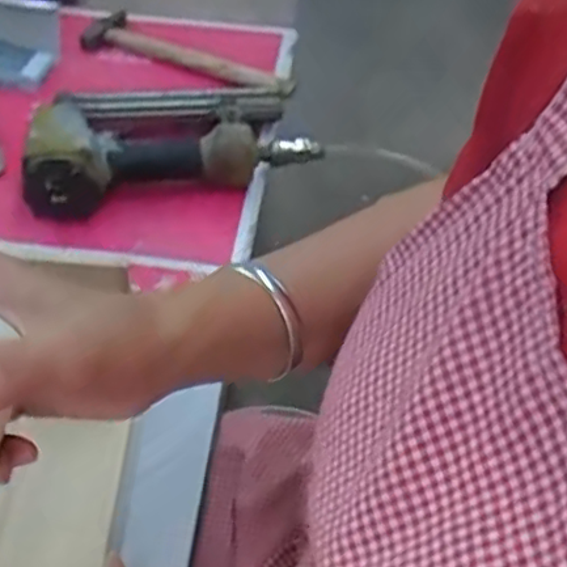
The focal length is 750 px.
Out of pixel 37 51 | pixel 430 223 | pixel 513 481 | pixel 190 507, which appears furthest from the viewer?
pixel 37 51

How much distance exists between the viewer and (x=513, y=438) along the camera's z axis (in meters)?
0.210

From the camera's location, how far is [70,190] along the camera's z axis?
60.4 cm

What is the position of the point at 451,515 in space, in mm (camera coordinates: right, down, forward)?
(48, 67, 215)

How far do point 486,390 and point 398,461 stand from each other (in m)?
0.034

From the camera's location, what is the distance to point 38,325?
0.876 ft

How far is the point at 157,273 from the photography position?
0.588 meters

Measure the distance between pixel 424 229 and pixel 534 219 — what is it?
0.219ft

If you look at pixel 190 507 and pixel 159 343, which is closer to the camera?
pixel 159 343

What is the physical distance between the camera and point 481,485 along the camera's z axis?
214 mm

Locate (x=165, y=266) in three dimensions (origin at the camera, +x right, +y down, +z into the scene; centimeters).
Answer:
(-9.3, -1.3, 59.3)

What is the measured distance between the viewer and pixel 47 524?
0.412 metres

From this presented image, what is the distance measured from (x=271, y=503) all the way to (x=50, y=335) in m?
0.300

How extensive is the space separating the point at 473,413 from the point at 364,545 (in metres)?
0.053

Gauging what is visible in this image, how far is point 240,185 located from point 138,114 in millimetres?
120

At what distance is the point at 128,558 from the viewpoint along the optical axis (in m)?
0.409

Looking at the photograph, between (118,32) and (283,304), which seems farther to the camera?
(118,32)

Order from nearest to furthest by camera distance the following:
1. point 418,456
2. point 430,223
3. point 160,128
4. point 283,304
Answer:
1. point 418,456
2. point 430,223
3. point 283,304
4. point 160,128

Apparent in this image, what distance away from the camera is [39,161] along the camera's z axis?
598 millimetres

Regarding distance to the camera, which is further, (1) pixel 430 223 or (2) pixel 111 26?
(2) pixel 111 26

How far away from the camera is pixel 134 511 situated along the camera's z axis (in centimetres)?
42.6

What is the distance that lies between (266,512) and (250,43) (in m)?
0.576

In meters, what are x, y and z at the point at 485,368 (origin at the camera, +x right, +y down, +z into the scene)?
(0.060, 0.026, 0.227)
